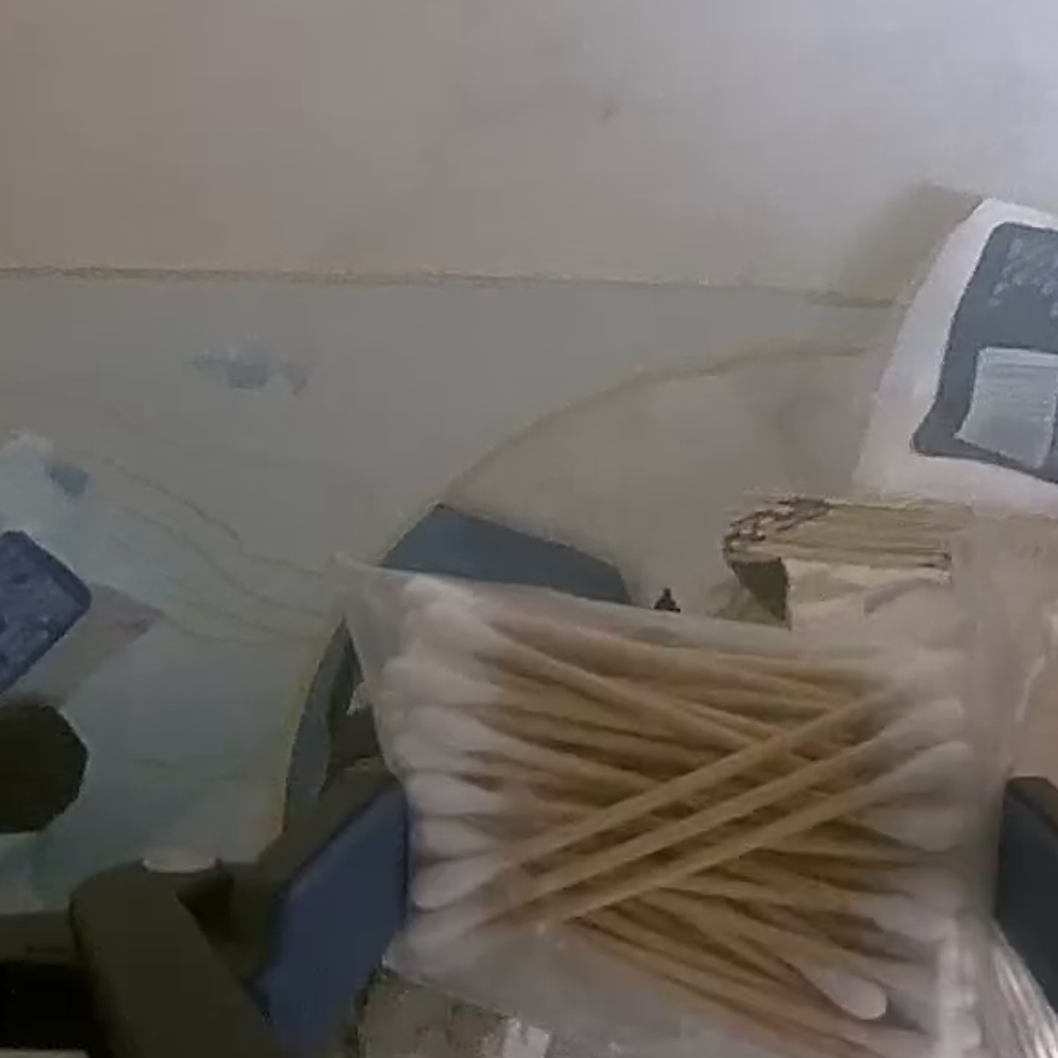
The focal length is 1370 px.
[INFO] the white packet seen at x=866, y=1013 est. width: 5.5 cm
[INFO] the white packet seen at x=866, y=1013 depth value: 12.5 cm
